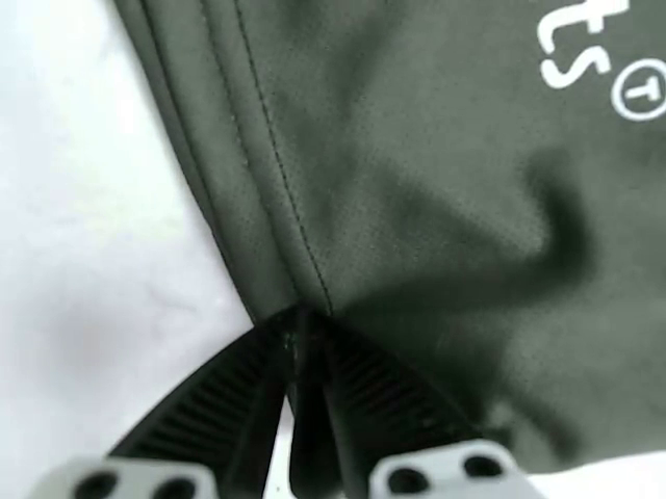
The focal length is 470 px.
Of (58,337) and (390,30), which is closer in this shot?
(390,30)

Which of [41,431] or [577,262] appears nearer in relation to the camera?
[577,262]

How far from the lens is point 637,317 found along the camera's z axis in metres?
0.113

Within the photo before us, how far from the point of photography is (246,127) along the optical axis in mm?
109

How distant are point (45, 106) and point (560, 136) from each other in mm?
126

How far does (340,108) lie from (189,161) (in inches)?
1.56

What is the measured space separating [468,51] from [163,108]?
7.2 cm

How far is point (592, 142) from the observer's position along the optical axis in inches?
4.18

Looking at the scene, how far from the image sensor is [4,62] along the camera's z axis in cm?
11.7

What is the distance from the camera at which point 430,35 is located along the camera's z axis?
0.102 m

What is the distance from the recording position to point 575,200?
0.108m

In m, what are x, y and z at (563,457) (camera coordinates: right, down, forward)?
(0.061, 0.055, 0.124)

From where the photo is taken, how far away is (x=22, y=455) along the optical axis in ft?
0.482

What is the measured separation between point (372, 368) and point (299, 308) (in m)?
0.029

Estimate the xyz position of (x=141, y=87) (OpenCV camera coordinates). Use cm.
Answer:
(-4.8, -4.0, 11.8)

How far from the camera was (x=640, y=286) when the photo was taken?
11.2 cm

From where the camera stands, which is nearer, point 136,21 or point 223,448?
point 223,448

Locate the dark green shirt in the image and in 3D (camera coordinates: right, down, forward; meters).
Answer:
(437, 187), at (0.024, -0.014, 0.109)
